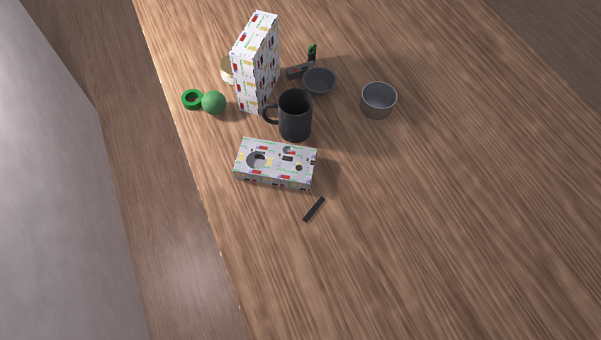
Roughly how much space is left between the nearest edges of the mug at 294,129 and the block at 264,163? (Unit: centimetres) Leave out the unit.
2.5
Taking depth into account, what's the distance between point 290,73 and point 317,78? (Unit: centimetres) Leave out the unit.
6.9
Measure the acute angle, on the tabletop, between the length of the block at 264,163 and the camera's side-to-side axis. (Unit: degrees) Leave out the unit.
11
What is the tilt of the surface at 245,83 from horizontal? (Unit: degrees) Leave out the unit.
90
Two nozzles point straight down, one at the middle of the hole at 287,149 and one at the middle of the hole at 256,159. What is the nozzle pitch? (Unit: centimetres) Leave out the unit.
6.9
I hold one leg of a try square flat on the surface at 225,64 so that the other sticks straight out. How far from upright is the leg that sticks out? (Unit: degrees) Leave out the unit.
0
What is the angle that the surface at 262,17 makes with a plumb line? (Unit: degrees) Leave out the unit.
90
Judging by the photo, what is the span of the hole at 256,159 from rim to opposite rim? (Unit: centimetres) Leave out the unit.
4.4
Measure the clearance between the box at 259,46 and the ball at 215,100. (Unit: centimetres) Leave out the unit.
2.6
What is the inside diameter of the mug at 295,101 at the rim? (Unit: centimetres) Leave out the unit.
7.0
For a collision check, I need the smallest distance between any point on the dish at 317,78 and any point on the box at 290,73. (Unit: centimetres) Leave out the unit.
1.2
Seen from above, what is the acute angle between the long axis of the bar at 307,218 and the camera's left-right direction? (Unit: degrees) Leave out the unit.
52
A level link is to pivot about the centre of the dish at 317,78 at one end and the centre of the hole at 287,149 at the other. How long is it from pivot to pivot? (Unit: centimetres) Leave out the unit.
21.4
